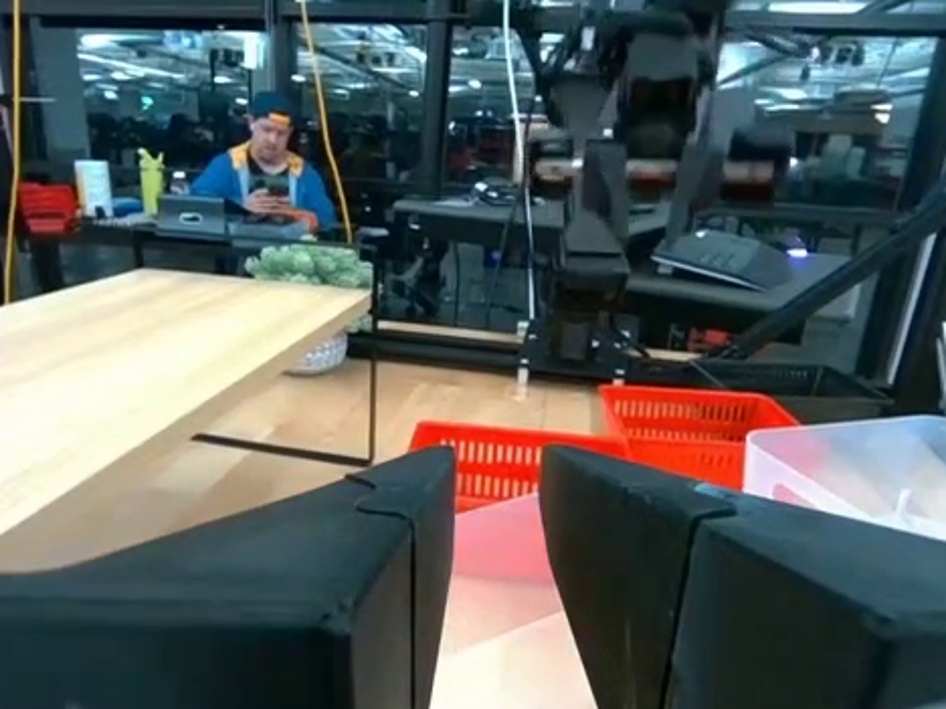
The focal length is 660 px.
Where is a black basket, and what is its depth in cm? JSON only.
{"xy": [819, 394], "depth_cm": 78.6}
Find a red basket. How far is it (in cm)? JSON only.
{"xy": [714, 417], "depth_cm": 64.1}
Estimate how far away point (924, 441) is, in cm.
52.7
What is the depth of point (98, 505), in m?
0.207
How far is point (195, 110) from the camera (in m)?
2.994
